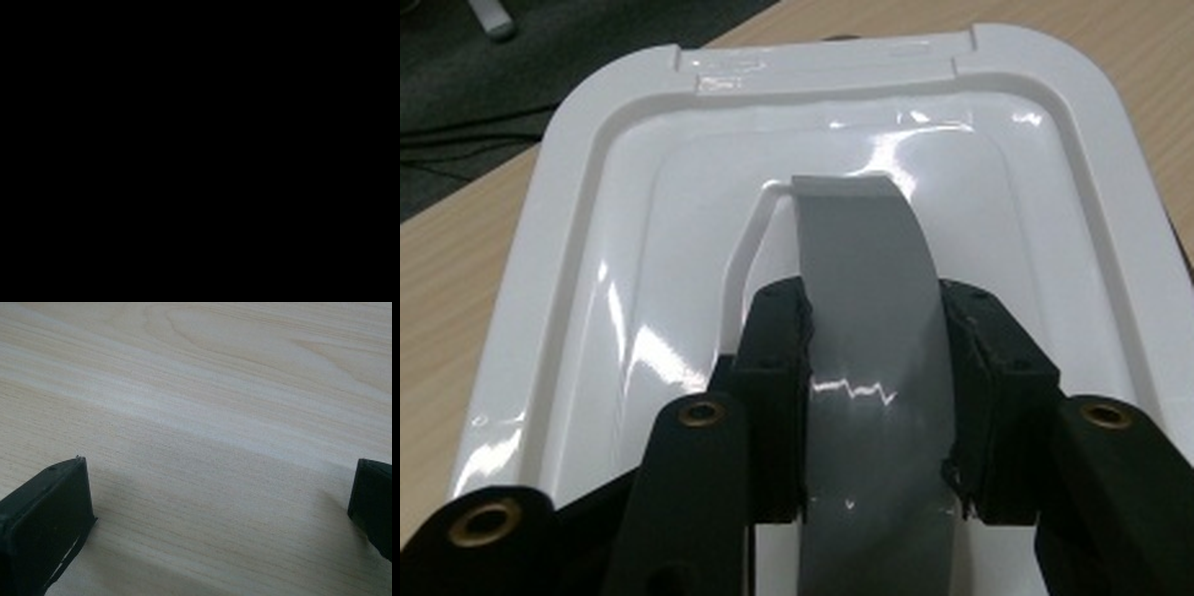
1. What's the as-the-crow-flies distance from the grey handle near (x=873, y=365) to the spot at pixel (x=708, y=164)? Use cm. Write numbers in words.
twelve centimetres
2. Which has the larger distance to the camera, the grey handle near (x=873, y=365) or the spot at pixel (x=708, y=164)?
the spot at pixel (x=708, y=164)
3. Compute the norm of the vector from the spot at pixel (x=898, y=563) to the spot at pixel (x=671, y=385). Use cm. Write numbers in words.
nine centimetres
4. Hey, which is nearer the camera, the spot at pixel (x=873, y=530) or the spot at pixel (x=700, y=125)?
the spot at pixel (x=873, y=530)
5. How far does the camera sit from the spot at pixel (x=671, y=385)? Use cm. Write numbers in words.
sixteen centimetres
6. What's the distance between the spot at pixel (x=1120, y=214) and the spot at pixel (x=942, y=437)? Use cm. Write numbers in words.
eleven centimetres
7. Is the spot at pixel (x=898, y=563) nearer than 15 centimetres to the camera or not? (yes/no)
yes
